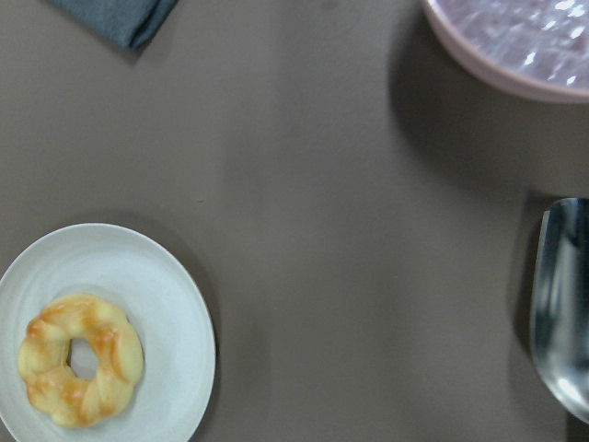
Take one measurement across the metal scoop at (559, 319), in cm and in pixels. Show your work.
Physical size ≈ 12.8 cm
Edge pixels: (559, 200), (559, 401)
Size in pixels = 401 - 200 = 201 px
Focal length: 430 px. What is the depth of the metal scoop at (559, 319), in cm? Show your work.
Depth = focal length * physical size / size in pixels = 430 * 12.8 / 201 = 27.4 cm
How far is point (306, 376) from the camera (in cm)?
32.8
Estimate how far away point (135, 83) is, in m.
0.36
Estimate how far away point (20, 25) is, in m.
0.38
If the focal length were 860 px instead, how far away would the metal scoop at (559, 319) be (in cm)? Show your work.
Depth = focal length * physical size / size in pixels = 860 * 12.8 / 201 = 54.8 cm
